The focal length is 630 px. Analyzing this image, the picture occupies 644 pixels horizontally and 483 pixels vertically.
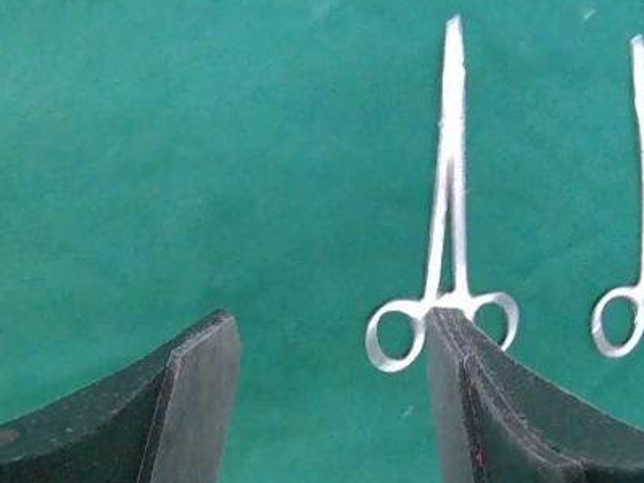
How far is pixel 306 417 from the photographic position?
0.776ft

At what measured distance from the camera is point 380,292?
23.4 cm

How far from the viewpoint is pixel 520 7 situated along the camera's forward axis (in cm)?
22.5

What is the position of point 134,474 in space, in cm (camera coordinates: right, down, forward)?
(-2.3, 2.9, 8.0)

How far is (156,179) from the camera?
21.2cm

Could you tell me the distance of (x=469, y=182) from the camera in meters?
0.233

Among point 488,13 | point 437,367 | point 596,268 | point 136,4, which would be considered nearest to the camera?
point 437,367

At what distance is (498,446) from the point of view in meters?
0.075

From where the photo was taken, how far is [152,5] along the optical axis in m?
0.202

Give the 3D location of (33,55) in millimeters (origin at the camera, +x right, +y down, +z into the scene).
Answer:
(-88, -57, 198)

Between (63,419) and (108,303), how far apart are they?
13.7 centimetres

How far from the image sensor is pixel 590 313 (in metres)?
0.253

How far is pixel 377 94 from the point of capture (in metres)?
0.221

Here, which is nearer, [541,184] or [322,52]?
[322,52]

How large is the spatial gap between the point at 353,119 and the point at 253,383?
101 mm

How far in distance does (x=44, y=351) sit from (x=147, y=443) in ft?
0.481

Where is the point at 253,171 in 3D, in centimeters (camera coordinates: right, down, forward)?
(-2.3, -2.4, 21.7)

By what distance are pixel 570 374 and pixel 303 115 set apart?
15.3 cm

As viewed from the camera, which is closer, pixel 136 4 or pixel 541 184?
pixel 136 4

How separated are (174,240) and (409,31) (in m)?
0.108

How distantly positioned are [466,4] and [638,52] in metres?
0.075

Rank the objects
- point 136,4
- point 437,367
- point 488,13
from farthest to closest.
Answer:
point 488,13
point 136,4
point 437,367

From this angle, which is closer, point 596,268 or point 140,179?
point 140,179
